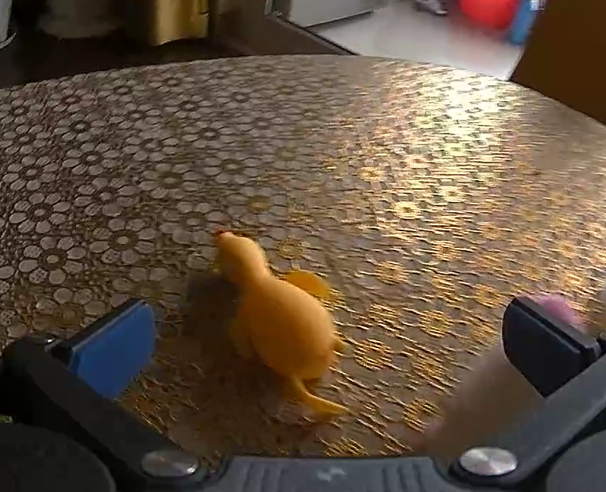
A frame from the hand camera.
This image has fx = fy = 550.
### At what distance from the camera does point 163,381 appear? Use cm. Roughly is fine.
27

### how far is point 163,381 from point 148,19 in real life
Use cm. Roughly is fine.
140

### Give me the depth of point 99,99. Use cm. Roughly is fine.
44

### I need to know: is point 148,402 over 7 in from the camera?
Yes.

